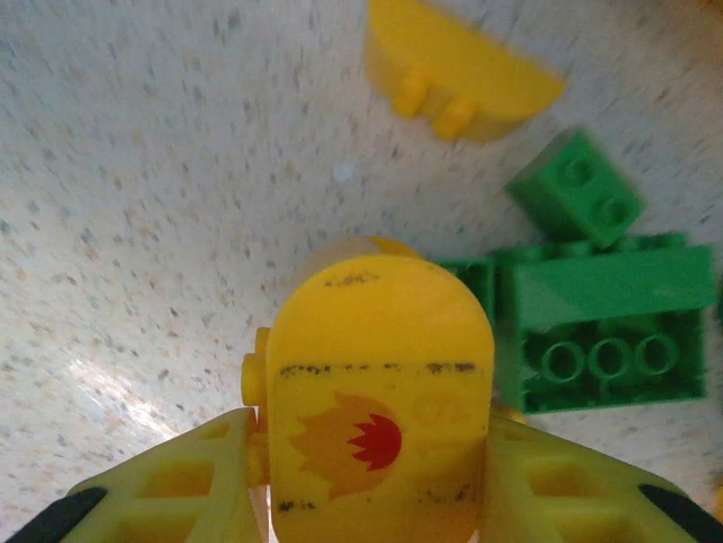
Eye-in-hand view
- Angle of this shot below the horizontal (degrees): 86
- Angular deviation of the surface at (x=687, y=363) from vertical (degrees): 43
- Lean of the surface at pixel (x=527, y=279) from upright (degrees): 88
